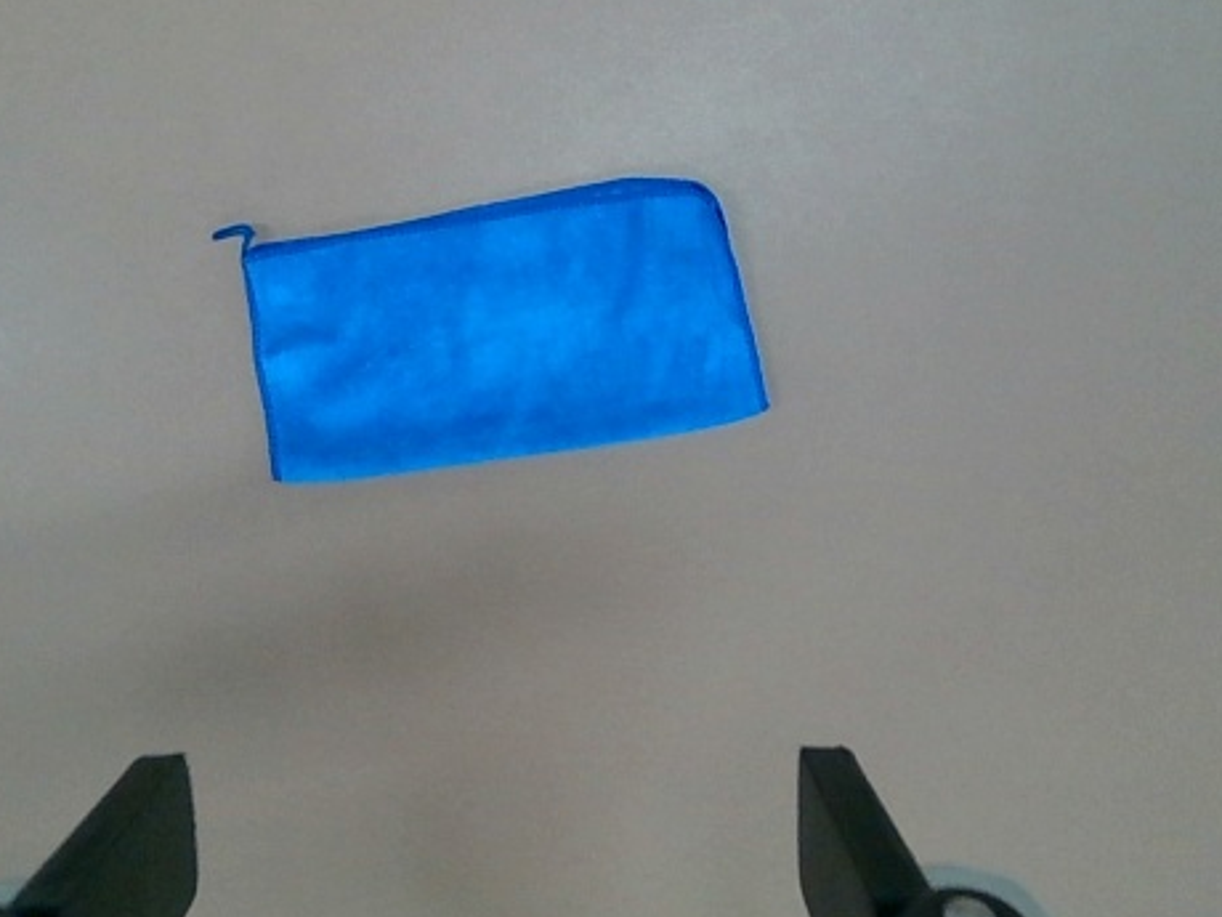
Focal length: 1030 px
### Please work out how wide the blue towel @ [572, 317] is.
roughly 14.8 centimeters

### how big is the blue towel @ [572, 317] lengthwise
roughly 29.3 centimeters

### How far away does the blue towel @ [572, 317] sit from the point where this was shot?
roughly 61.0 centimeters

